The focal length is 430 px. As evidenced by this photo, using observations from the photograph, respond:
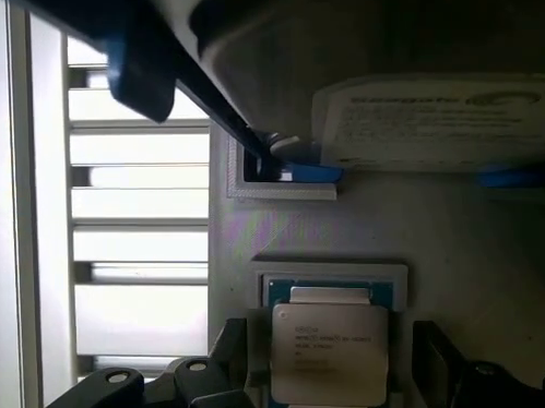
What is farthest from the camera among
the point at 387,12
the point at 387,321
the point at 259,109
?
the point at 387,321

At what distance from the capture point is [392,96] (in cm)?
5.3

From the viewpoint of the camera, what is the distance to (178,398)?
0.095 m

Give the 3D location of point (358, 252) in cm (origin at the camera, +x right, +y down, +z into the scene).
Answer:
(3.3, 1.9, 16.3)

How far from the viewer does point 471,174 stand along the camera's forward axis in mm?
158

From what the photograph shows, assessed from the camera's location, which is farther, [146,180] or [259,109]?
[146,180]

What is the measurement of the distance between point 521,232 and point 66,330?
188 mm

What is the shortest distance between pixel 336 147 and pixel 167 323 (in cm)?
11.9

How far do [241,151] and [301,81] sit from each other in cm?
8.0

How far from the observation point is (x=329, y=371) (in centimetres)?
15.3

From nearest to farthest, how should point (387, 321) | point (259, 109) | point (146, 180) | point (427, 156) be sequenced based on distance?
point (259, 109) → point (427, 156) → point (387, 321) → point (146, 180)

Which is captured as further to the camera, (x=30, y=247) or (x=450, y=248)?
(x=30, y=247)

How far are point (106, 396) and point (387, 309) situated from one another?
9.9 centimetres

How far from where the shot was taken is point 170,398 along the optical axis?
3.78 inches

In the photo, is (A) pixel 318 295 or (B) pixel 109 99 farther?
(B) pixel 109 99

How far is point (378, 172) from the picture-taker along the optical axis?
16.2cm

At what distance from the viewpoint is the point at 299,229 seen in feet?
0.541

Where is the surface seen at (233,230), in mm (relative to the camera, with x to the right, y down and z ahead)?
(-15, 10, 168)

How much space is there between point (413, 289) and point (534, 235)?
50 millimetres

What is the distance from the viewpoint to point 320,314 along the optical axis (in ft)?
0.504

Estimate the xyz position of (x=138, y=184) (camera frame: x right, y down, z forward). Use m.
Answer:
(-0.055, -0.008, 0.179)

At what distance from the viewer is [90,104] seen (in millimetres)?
180

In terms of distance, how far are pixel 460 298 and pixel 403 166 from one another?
0.198 ft
